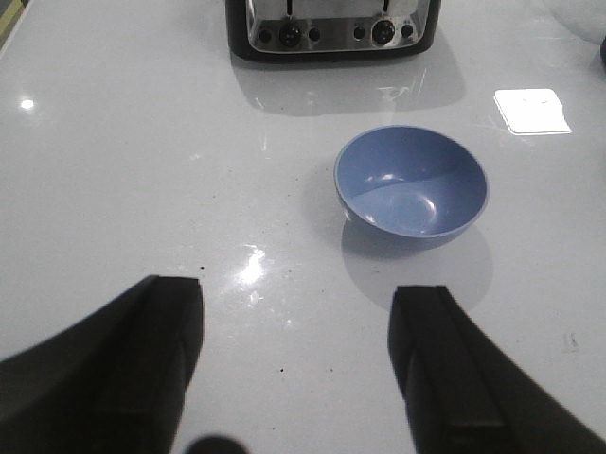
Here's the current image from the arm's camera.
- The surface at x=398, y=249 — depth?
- ~42.9 cm
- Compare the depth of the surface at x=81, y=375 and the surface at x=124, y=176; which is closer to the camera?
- the surface at x=81, y=375
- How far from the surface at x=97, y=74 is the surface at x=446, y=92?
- ~43.9 cm
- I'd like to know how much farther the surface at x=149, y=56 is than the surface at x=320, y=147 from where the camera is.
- ~10.7 cm
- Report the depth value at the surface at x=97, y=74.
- ~59.3 cm
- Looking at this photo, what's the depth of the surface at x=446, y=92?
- ~57.7 cm
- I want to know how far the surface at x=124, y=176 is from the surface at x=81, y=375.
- ~43.8 cm
